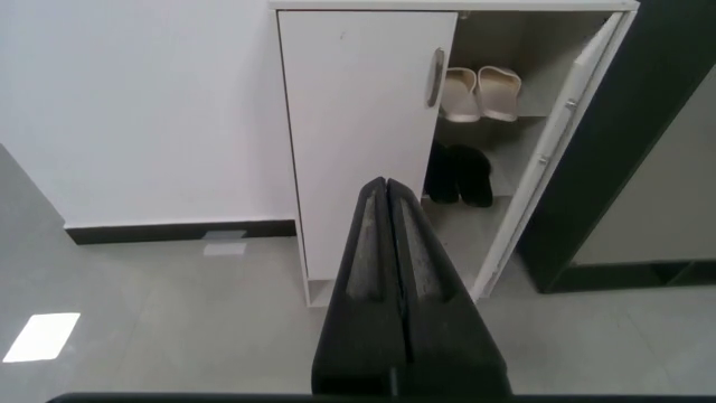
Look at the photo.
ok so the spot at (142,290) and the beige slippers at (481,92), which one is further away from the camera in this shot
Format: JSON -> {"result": "spot at (142,290)"}
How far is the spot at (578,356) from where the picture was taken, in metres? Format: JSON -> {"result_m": 0.883}
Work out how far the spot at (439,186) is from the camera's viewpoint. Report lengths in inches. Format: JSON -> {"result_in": 29.9}
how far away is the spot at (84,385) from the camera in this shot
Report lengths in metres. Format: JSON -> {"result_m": 0.784}
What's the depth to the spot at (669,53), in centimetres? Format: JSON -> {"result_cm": 59.7}
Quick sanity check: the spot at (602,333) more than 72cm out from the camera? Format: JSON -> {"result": true}
